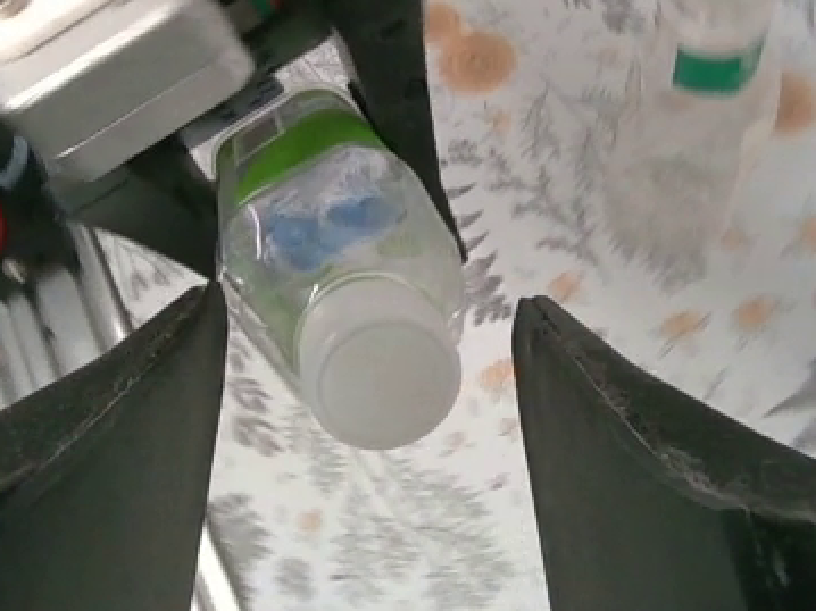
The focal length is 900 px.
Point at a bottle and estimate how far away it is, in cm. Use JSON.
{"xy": [337, 250], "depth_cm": 19.8}
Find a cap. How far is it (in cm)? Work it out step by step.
Location: (378, 369)
Opposite edges: (352, 280), (401, 443)
Span in the image = sqrt((401 - 352)^2 + (443 - 280)^2) = 170 px
Physical span: about 3.4 cm
Depth = focal length * physical span / span in the image = 900 * 3.4 / 170 = 18.0 cm
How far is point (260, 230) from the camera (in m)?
0.213
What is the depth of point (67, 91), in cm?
15.3
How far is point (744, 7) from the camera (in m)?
0.308
